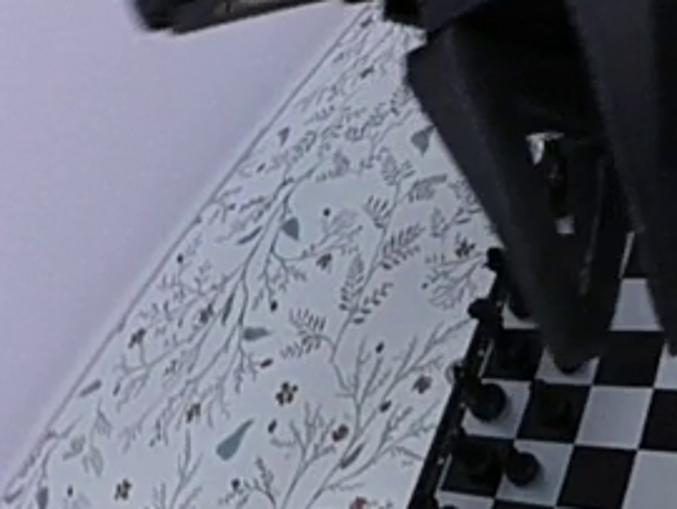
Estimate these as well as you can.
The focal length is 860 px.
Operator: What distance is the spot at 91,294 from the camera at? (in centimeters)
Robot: Around 71.7 cm.
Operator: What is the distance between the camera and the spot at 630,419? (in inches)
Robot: I'd estimate 14.2 in.
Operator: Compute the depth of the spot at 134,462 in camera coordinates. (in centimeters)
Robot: It's about 57.5 cm away.
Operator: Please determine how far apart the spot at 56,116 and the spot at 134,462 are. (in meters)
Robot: ~0.291 m
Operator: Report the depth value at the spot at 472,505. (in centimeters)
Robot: It's 38.1 cm away.
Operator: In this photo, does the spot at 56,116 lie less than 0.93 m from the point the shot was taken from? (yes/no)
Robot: Yes.
